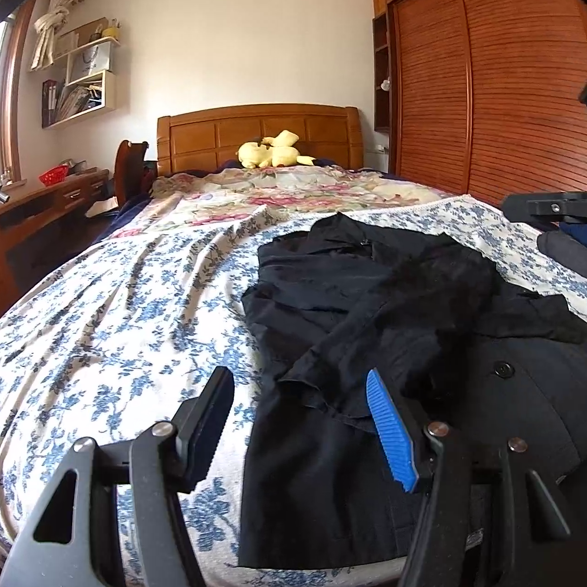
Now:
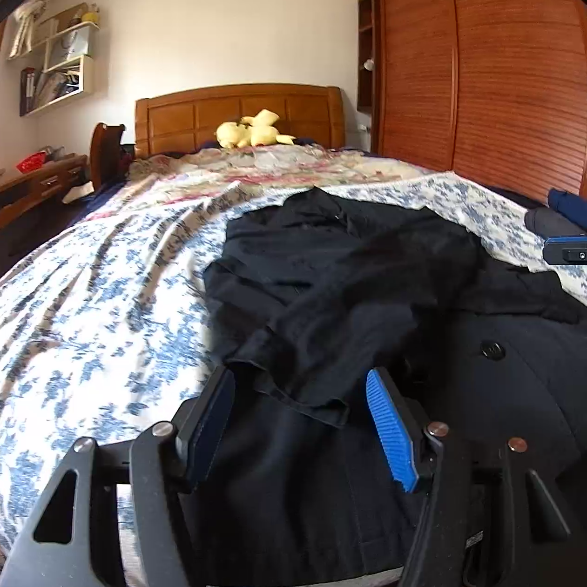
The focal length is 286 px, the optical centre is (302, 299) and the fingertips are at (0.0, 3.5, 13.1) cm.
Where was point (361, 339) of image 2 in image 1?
[394, 361]
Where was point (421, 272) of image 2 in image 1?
[442, 300]
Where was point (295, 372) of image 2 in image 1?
[340, 389]
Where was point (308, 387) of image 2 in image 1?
[351, 402]
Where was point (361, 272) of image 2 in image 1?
[389, 300]
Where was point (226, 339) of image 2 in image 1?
[274, 361]
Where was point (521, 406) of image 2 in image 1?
[527, 418]
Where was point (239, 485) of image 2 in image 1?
[296, 483]
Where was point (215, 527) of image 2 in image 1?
[277, 519]
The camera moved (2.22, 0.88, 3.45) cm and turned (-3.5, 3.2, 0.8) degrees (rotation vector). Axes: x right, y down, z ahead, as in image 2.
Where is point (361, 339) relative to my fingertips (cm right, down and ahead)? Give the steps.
Match in image 1: (394, 361)
Lens distortion: too large to triangulate
Depth by eye ≈ 20.5 cm
Right of the camera = (x - centre x) · depth / focal length = (361 - 302) · 20.5 / 286 = 4.2 cm
Down from the camera = (y - centre y) · depth / focal length = (339 - 299) · 20.5 / 286 = 2.9 cm
From the fingertips = (right, down, depth) - fingertips = (4.2, 2.9, 20.5) - (0.0, 3.5, 13.1) = (4.2, -0.6, 7.4) cm
Would the fingertips close on that exact spot? no
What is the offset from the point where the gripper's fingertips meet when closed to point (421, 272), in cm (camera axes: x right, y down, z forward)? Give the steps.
Match in image 1: (442, 300)
Lens distortion: too large to triangulate
Depth by eye ≈ 26.7 cm
Right of the camera ≈ 11.8 cm
Down from the camera ≈ -2.7 cm
From the fingertips = (right, down, depth) - fingertips = (11.8, -2.7, 26.7) - (0.0, 3.5, 13.1) = (11.8, -6.2, 13.6) cm
Would the fingertips close on that exact spot? no
